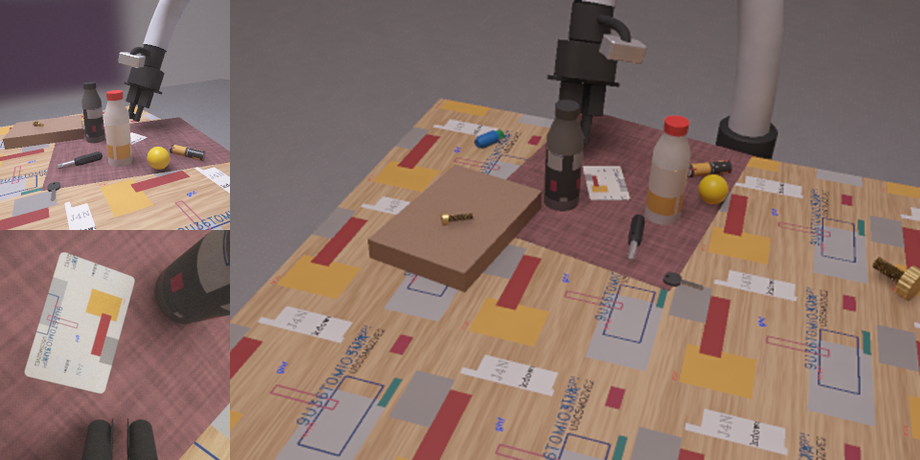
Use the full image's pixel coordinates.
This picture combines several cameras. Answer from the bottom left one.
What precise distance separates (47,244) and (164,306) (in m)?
0.090

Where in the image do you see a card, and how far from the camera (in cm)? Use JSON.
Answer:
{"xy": [80, 325], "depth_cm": 17.1}

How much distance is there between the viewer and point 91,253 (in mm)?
174

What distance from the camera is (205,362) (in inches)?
7.47

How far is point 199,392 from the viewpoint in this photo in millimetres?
188

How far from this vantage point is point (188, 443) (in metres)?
0.185

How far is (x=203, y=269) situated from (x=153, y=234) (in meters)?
0.082

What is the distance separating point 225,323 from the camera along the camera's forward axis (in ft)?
0.636

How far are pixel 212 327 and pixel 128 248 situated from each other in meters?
0.088

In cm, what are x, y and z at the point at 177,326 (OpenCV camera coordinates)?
(4.7, -1.4, 18.6)

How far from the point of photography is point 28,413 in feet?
0.539

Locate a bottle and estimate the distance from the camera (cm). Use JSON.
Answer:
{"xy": [222, 276], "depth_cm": 10.6}

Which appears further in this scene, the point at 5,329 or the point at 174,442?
the point at 174,442

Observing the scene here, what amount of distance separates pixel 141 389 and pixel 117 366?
0.024m

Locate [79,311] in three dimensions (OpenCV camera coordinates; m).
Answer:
(-0.024, -0.023, 0.171)

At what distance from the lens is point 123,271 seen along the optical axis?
179mm

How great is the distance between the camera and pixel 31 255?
0.167 m
